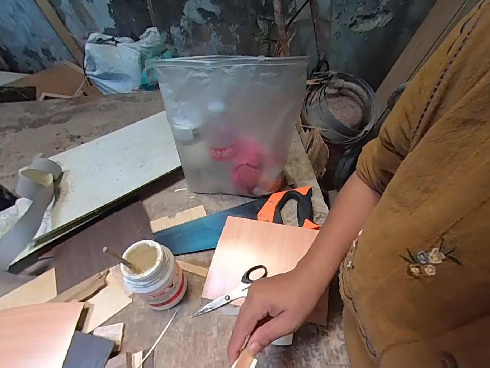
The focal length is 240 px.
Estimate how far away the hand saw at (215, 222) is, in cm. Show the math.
Edges: (154, 238), (313, 207)
Real size ≈ 36.2 cm
Size in pixels = √((313 − 154)² + (238 − 207)²) = 162 px
Distance from the camera = focal length × real size / size in pixels = 240 × 36.2 / 162 = 53.6 cm
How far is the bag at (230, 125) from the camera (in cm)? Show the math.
Edges: (153, 65), (307, 65)
Real size ≈ 32.8 cm
Size in pixels = 307 − 153 = 154 px
Distance from the camera = focal length × real size / size in pixels = 240 × 32.8 / 154 = 51.1 cm
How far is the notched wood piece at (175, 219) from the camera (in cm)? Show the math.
Edges: (151, 227), (205, 210)
Real size ≈ 13.3 cm
Size in pixels = √((205 − 151)² + (227 − 210)²) = 57 px
Distance from the camera = focal length × real size / size in pixels = 240 × 13.3 / 57 = 56.0 cm
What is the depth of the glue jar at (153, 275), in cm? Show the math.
Edges: (133, 243), (172, 307)
Real size ≈ 12.7 cm
Size in pixels = √((172 − 133)² + (307 − 243)²) = 75 px
Distance from the camera = focal length × real size / size in pixels = 240 × 12.7 / 75 = 40.6 cm
